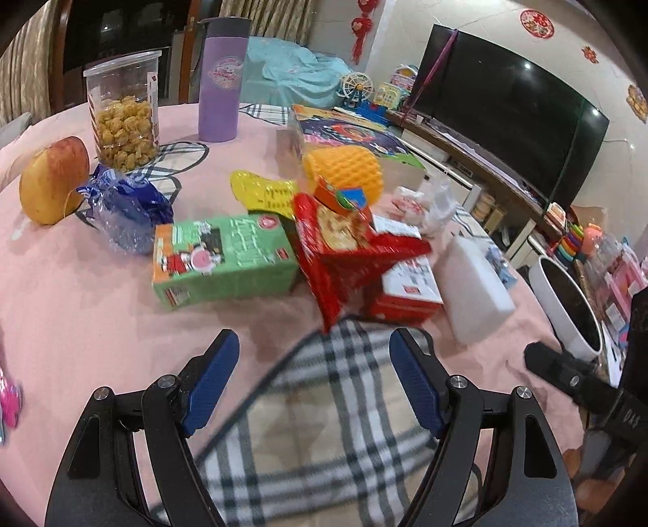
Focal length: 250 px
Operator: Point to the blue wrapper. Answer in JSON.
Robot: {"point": [126, 211]}
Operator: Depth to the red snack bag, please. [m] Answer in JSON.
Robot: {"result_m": 0.12}
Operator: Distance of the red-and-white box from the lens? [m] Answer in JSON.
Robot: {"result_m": 0.16}
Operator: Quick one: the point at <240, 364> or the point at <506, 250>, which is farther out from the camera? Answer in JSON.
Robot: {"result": "point at <506, 250>"}
